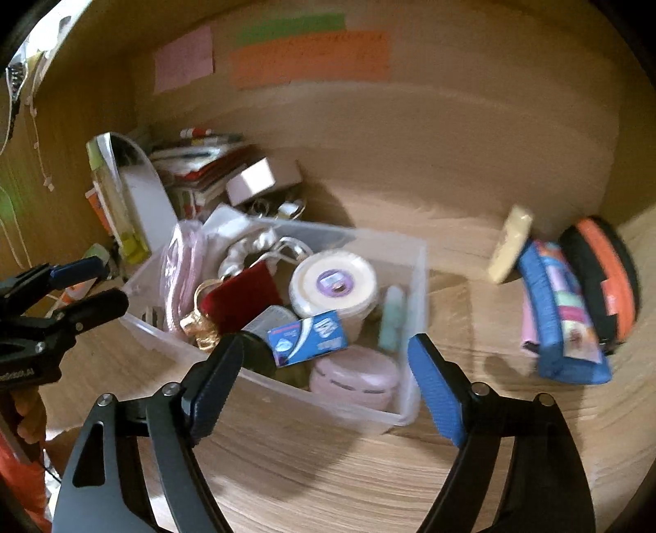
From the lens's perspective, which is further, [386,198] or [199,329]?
[386,198]

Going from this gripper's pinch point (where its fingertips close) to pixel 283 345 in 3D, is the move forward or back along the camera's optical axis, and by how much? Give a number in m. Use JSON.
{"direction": "forward", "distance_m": 0.029}

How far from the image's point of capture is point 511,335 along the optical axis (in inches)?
8.44

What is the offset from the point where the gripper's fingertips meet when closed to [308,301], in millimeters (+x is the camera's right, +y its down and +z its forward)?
(-13, -16, 56)

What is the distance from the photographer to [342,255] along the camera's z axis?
21.3 cm

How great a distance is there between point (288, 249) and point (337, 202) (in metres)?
0.131

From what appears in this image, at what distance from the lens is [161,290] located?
213mm

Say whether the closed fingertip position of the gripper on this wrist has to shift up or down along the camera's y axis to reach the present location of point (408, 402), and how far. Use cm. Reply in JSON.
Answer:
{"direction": "down", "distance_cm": 3.3}

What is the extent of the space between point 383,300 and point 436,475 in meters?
0.174

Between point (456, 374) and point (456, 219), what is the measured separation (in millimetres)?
268

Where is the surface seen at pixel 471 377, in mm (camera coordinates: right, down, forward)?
(136, 96, 190)

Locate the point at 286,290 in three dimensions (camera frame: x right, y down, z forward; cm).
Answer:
(-3.5, 1.6, 23.7)

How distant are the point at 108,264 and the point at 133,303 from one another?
0.232 metres

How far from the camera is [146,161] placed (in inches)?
8.11

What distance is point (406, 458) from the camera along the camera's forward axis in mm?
147

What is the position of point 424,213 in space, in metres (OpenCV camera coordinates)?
(0.129, -0.077, 0.303)

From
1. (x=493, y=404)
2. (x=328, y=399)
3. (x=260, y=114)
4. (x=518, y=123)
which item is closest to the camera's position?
(x=493, y=404)

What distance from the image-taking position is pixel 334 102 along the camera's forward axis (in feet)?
0.811

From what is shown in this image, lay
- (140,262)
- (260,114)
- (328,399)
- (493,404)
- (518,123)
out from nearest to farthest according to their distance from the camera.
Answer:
(493,404) < (328,399) < (518,123) < (260,114) < (140,262)

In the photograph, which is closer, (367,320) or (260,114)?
(367,320)

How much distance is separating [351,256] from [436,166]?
16.3cm

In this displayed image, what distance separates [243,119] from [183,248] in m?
0.219

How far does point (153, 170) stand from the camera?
8.53 inches

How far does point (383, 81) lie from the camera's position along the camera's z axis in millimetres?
213

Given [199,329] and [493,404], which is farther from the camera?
[199,329]

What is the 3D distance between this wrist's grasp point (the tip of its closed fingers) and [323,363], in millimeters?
33

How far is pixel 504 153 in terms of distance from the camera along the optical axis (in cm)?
21.2
